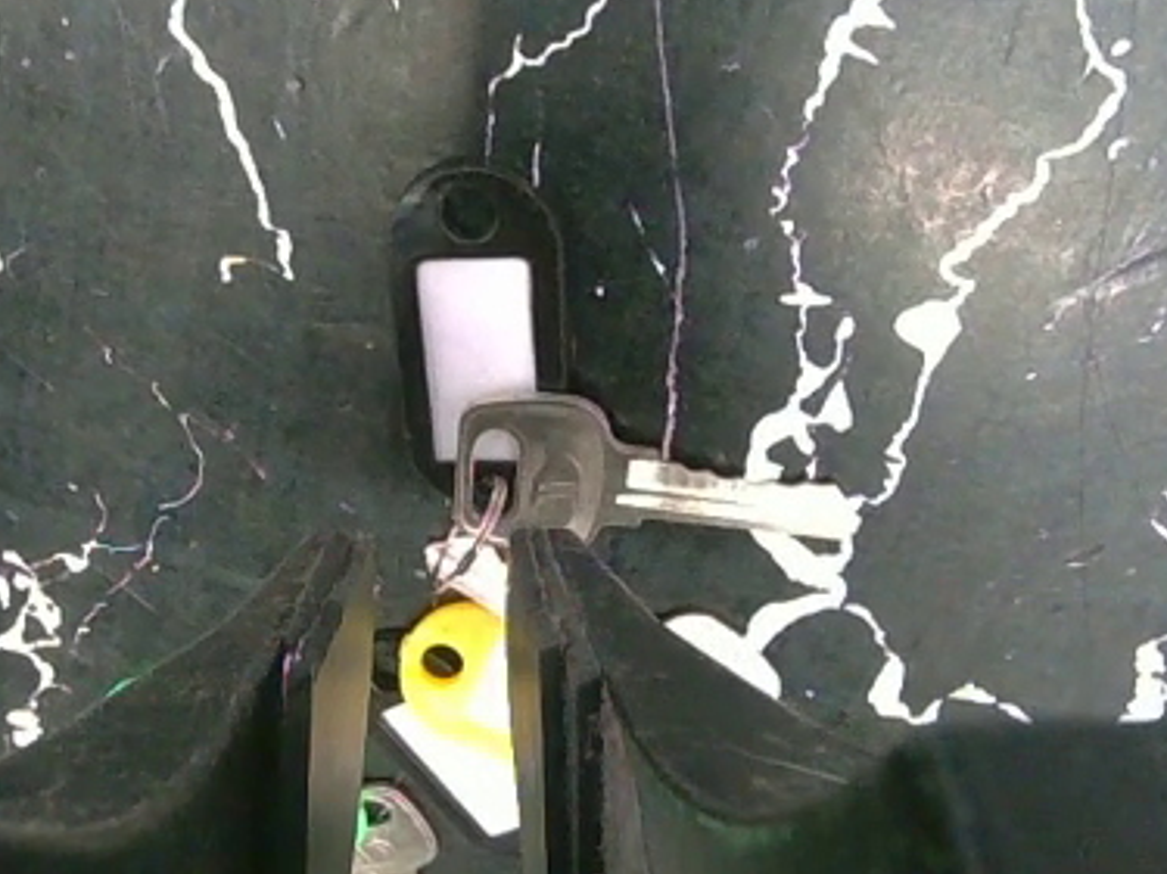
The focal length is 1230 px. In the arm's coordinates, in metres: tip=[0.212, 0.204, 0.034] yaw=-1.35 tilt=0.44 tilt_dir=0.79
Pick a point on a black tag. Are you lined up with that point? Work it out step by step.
Black tag: pixel (471, 337)
Spot straight below the gripper: (439, 443)
Gap right in the picture ≈ 0.005 m
Gap up in the picture ≈ 0.017 m
Picture right, in the arm's axes = (cos(yaw), sin(yaw)) = (cos(-1.35), sin(-1.35)) = (0.219, -0.976)
Picture up, in the arm's axes = (-sin(yaw), cos(yaw)) = (0.976, 0.219)
Move = gap right · picture right + gap up · picture up = 0.005 · (0.219, -0.976) + 0.017 · (0.976, 0.219) = (0.018, -0.001) m
New position = tip + move = (0.212, 0.204) + (0.018, -0.001) = (0.230, 0.203) m
Length of the move = √(0.018² + (-0.001)²) = 0.018 m
Lined up (within 0.02 m)? 0.018 < 0.02, so yes
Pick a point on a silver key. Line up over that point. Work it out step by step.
Silver key: pixel (627, 477)
Spot straight below the gripper: (439, 443)
Gap right in the picture ≈ 0.026 m
Gap up in the picture ≈ -0.001 m
Picture right, in the arm's axes = (cos(yaw), sin(yaw)) = (cos(-1.35), sin(-1.35)) = (0.219, -0.976)
Picture up, in the arm's axes = (-sin(yaw), cos(yaw)) = (0.976, 0.219)
Move = gap right · picture right + gap up · picture up = 0.026 · (0.219, -0.976) + (-0.001) · (0.976, 0.219) = (0.005, -0.026) m
New position = tip + move = (0.212, 0.204) + (0.005, -0.026) = (0.217, 0.178) m
Length of the move = √(0.005² + (-0.026)²) = 0.026 m
Lined up to begin with (within 0.02 m)? 0.026 ≥ 0.02, so no
